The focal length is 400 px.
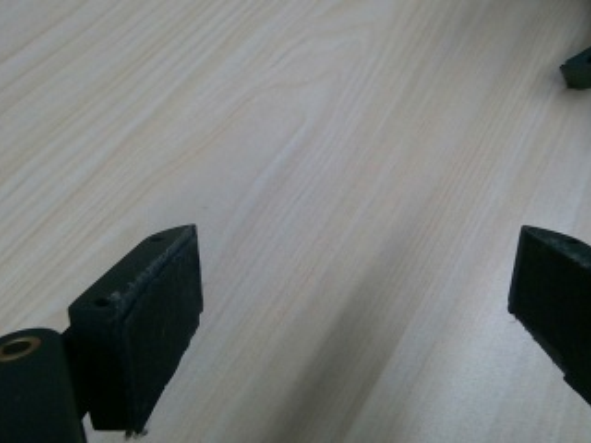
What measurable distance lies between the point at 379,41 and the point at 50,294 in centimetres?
18.8

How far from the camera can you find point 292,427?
137 mm

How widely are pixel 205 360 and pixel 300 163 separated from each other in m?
0.088

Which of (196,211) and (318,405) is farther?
(196,211)

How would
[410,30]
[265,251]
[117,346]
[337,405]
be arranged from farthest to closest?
[410,30], [265,251], [337,405], [117,346]

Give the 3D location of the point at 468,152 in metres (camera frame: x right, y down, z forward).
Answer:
(0.079, -0.032, 0.178)

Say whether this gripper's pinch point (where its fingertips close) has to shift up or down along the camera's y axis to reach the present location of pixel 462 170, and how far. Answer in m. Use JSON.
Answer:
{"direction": "up", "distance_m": 0.030}

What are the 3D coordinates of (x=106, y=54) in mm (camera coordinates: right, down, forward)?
(-92, -82, 202)

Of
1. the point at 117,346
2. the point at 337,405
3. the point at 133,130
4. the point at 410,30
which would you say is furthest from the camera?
the point at 410,30

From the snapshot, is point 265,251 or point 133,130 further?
point 133,130

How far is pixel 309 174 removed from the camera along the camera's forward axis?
0.572ft

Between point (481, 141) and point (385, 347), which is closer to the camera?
point (385, 347)

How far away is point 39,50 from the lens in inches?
7.99

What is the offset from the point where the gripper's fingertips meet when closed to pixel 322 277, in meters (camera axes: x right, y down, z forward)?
(-0.006, 0.015, 0.044)

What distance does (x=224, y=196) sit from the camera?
0.170 meters

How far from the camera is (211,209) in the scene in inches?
6.63

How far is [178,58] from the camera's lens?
7.89 inches

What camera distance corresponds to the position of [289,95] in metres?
0.191

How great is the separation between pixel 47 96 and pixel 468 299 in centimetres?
20.6

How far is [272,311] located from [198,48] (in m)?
0.136

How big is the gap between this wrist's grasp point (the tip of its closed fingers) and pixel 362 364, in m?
0.055

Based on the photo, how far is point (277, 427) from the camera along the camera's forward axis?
0.451 feet

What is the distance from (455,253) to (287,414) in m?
0.089

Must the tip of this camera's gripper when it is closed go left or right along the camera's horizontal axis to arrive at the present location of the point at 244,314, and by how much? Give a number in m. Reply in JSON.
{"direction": "left", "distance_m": 0.036}

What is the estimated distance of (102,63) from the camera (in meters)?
0.199

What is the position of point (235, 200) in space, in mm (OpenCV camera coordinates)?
(-25, -9, 170)

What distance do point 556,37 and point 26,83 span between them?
0.269m
